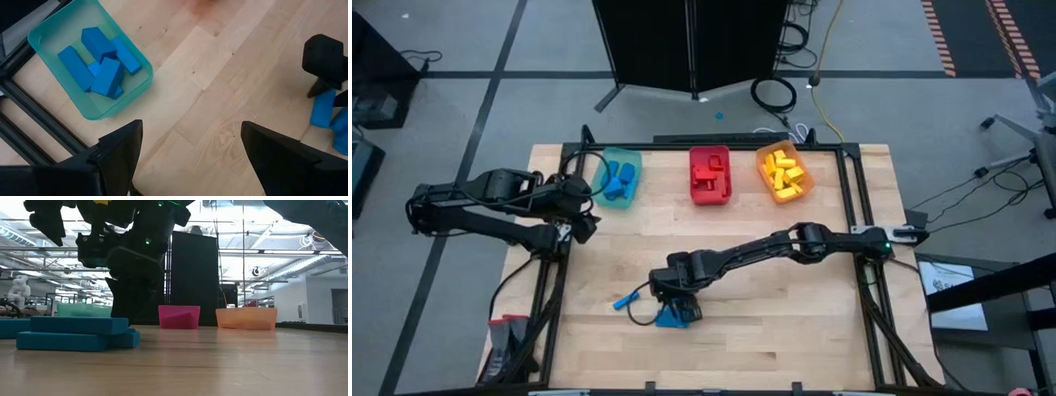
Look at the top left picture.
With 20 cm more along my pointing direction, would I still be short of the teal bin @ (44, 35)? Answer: Yes.
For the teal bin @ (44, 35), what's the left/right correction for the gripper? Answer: Left 25.1 cm.
